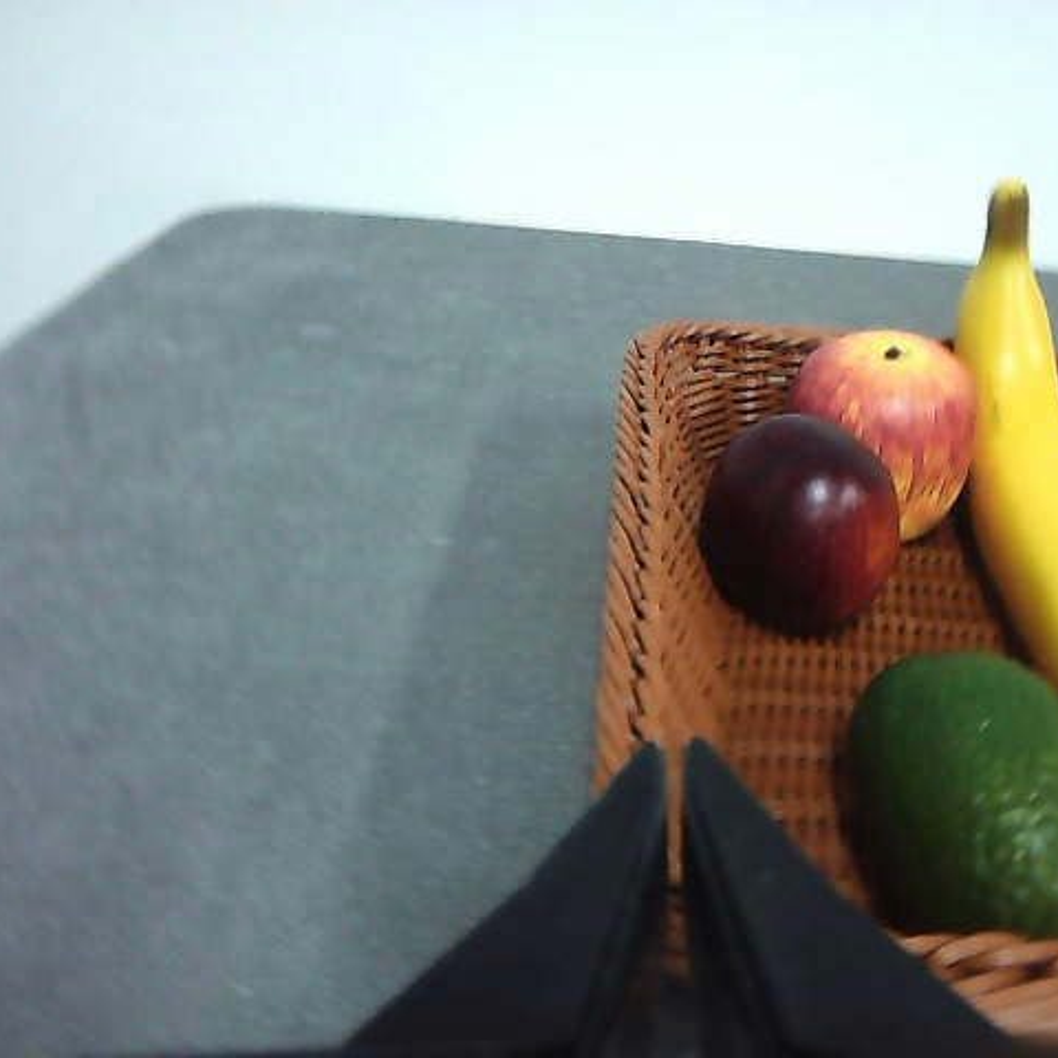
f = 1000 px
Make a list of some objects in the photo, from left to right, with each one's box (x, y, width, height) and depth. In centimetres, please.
- red apple: [699, 414, 200, 221], 29.5 cm
- red apple: [787, 331, 189, 209], 33.5 cm

